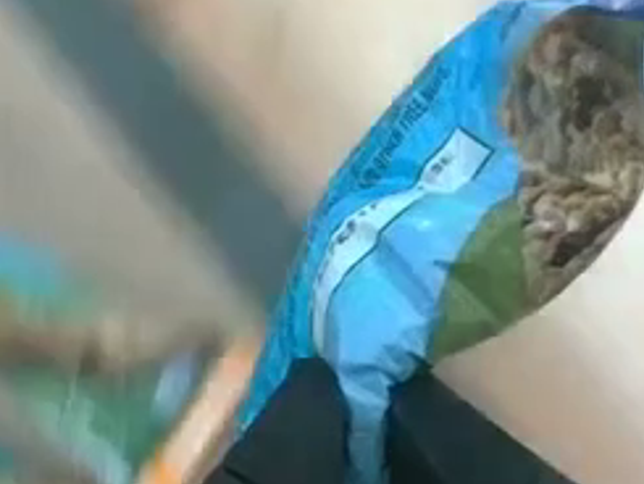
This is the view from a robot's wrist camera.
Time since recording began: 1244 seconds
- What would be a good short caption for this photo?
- Gripper holding a snack packet
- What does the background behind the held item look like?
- A blurry, pale beige surface
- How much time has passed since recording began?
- 1244 seconds have passed since recording began.
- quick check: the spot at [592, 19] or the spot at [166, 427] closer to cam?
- the spot at [592, 19]
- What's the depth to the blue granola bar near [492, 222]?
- about 10.0cm
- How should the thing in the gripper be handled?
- Hold it gently by the end so the thin wrapper doesn't tear and the contents aren't crushed.
